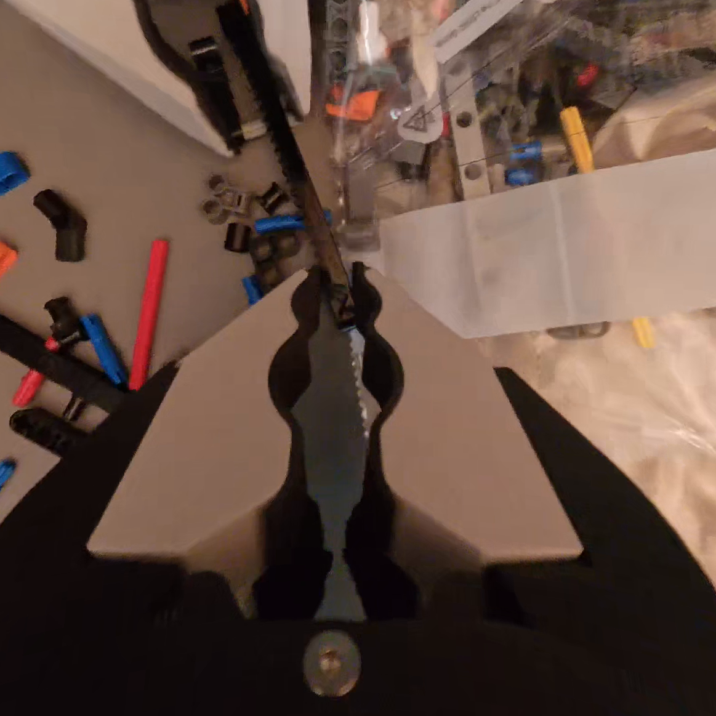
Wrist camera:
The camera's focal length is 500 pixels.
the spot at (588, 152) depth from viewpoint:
5.3 inches.
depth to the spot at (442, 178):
5.8 inches.
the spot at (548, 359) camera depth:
6.0 inches.
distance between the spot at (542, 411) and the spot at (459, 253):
2.8 inches.
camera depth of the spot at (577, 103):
5.3 inches.
